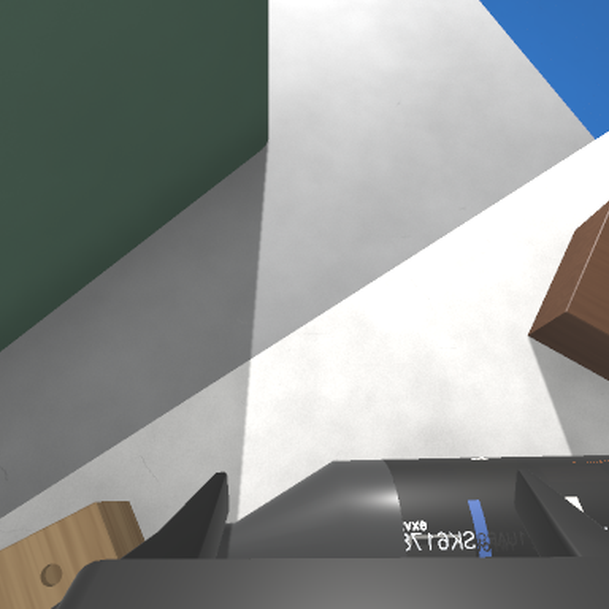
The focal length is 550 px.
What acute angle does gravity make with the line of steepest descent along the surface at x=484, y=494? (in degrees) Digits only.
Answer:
52
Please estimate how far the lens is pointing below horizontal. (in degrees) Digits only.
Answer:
70
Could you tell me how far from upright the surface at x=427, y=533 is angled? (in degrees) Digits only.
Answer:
73
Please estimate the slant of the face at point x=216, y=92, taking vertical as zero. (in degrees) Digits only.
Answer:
0
